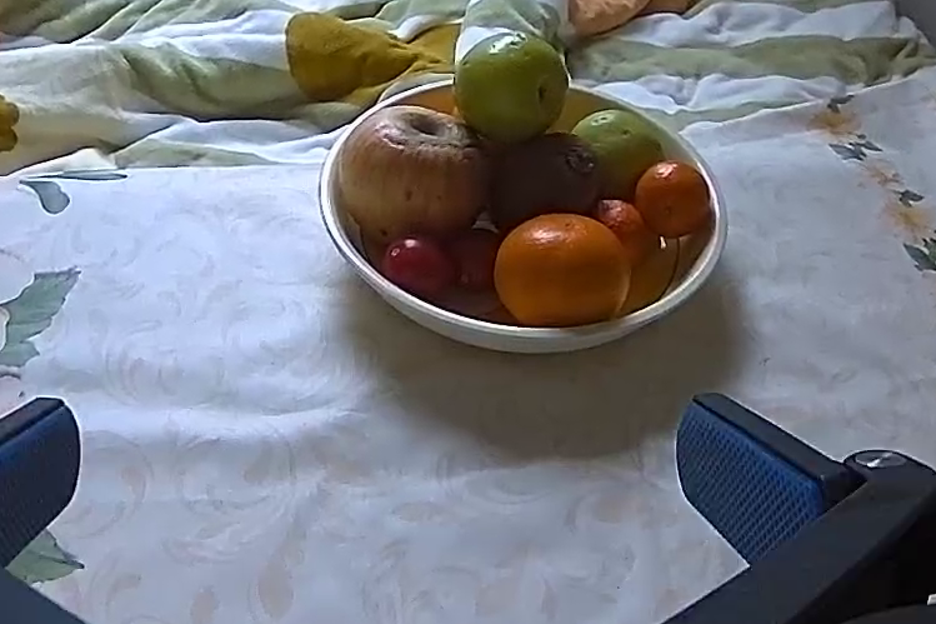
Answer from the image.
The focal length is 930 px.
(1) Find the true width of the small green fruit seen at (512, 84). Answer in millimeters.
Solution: 53
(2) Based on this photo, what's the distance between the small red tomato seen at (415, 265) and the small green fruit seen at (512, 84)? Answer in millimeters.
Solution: 94
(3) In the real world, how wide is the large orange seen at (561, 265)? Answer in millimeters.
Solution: 58
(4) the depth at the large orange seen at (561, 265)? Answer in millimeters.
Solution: 377
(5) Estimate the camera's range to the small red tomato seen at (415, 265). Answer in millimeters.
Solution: 397
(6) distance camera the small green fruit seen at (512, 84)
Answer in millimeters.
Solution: 417
